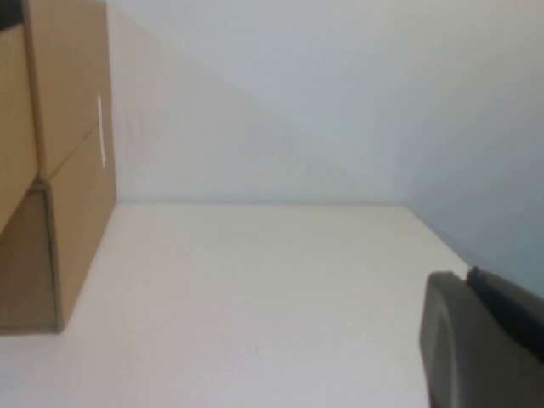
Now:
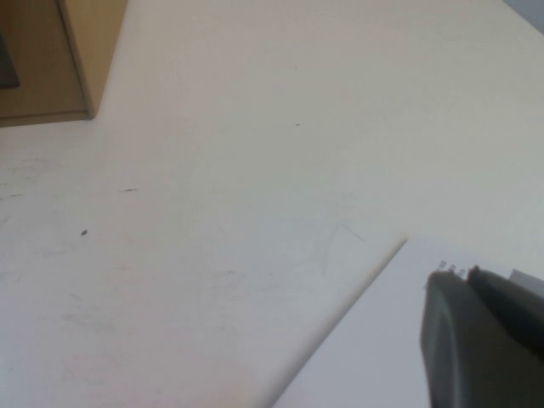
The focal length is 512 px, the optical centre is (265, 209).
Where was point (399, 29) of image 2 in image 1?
[352, 262]
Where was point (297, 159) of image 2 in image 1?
[256, 391]
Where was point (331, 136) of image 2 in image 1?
[288, 368]
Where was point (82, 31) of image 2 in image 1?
[67, 256]
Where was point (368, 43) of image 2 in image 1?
[324, 274]
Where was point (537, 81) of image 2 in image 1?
hidden
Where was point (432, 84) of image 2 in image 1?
[380, 319]
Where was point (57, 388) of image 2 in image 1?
out of view
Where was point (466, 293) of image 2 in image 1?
on the gripper
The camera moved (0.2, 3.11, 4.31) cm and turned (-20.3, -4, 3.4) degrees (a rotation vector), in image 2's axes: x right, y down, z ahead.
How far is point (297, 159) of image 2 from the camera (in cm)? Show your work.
Same point in image 1: (256, 391)
Lens distortion: small
Corrected for the turn = (256, 391) rotated by (20.3, 4, -3.4) degrees = (297, 202)
Disparity in y = 202 - 159 = 43 px
Pixels from centre = 202 - 209 = -7 px
Depth = (focal length · move down - pixels from centre · move ahead) / disparity = (512 · 3.11 - (-7) · 4.31) / 43 = (1592.32 - (-30.17)) / 43 = 1622.49 / 43 = 37.7 cm
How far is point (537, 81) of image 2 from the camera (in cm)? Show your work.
Same point in image 1: hidden, so can't triangulate
Depth by eye ≈ 45.4 cm
